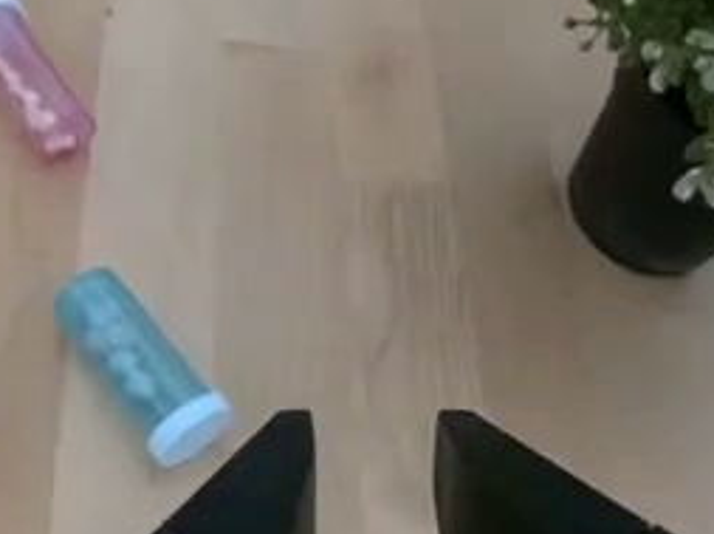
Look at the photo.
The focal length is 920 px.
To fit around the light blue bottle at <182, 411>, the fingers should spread 0.02 m.
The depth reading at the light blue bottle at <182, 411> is 0.26 m.
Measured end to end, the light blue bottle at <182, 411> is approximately 0.07 m.
